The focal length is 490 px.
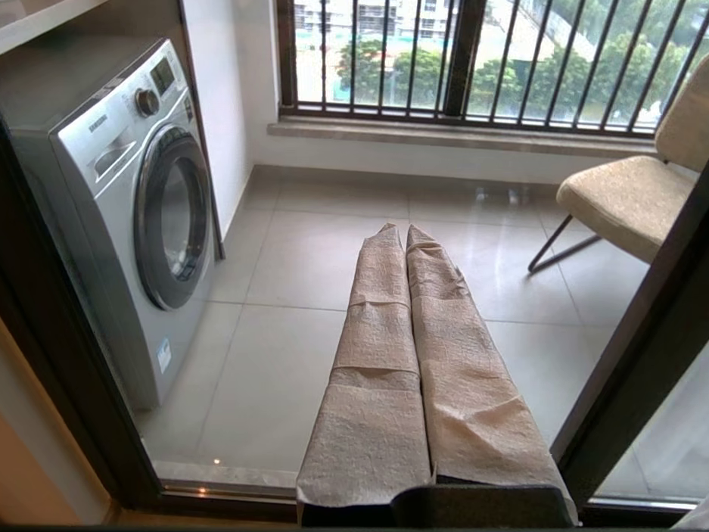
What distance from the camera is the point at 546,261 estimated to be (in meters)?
1.95

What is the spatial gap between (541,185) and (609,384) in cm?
164.4

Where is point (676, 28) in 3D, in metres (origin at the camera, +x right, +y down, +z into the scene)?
(1.272, -0.936, 1.924)

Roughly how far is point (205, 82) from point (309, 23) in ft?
2.12

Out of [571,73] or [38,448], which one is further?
[571,73]

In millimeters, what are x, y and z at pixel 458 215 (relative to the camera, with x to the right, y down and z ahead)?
(461, -215, 2151)

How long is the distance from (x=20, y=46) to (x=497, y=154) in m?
1.77

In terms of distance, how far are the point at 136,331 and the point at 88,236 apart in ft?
0.92

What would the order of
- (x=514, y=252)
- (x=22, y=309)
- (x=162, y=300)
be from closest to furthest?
(x=22, y=309)
(x=162, y=300)
(x=514, y=252)

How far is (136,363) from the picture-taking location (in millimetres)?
1233

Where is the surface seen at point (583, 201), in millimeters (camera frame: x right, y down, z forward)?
(762, -210, 1623)

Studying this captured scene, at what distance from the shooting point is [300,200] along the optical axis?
2.16 m

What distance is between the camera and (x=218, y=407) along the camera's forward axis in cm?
141.4

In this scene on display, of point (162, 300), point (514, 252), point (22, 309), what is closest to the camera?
point (22, 309)

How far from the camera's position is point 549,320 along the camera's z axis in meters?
1.72

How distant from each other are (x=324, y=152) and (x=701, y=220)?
5.889 ft

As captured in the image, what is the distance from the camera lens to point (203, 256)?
1.49 m

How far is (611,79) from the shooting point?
2.08m

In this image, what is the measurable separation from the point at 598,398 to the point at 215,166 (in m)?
1.40

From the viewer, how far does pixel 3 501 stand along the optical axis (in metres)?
0.96

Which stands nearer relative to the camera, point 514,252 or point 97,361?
point 97,361

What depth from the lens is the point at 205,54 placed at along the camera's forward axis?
1.57 meters

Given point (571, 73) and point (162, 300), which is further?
point (571, 73)
